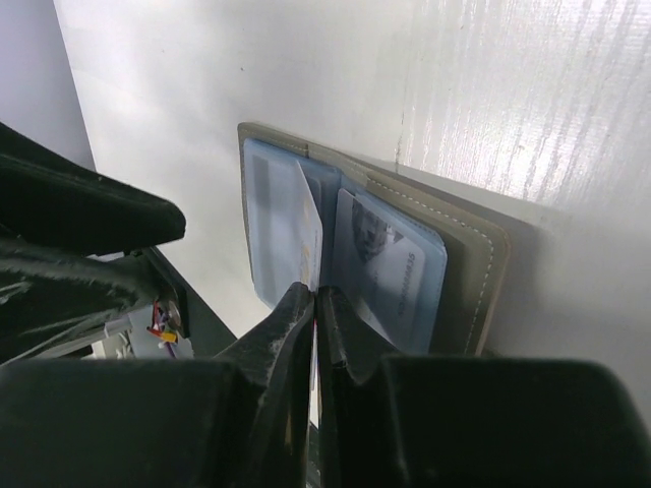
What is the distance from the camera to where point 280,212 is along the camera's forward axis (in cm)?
18.8

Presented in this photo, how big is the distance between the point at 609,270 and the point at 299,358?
0.08 metres

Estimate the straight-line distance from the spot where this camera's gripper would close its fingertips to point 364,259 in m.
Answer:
0.02

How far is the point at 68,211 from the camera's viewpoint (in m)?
0.15

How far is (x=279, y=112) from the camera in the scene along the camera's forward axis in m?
0.19

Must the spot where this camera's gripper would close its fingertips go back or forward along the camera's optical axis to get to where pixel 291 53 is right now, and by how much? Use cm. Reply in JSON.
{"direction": "forward", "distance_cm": 2.2}

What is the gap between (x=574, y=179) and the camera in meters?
0.10

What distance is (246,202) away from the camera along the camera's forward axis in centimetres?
22.5

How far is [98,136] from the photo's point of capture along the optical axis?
0.52m

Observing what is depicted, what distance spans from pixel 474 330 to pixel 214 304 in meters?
0.26

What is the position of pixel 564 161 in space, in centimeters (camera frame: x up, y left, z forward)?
(2.0, -6.1, 10.1)

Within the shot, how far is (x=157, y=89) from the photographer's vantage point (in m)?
0.31

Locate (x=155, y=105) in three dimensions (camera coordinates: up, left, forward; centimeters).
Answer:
(10.9, 13.5, 31.8)

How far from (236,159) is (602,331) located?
0.646 ft

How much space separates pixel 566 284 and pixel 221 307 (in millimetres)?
276

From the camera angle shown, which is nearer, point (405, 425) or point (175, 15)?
point (405, 425)

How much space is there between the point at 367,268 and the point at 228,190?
0.455 ft

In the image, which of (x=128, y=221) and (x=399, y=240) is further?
(x=128, y=221)

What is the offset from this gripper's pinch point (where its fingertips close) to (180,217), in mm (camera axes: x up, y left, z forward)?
(28, 54, 9)

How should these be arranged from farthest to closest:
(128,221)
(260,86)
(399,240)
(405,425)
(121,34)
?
(121,34) → (260,86) → (128,221) → (399,240) → (405,425)

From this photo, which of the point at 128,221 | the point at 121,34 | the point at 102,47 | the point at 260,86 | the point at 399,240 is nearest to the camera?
the point at 399,240

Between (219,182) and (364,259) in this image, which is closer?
(364,259)

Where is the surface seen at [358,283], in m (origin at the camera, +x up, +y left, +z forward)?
(-0.017, -0.014, 0.158)

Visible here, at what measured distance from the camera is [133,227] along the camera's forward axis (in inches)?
6.23

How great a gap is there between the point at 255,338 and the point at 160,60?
0.882 feet

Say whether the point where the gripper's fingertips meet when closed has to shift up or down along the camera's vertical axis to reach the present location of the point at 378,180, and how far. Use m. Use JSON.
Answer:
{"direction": "up", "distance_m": 0.041}

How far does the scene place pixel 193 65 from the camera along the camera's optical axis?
0.806 feet
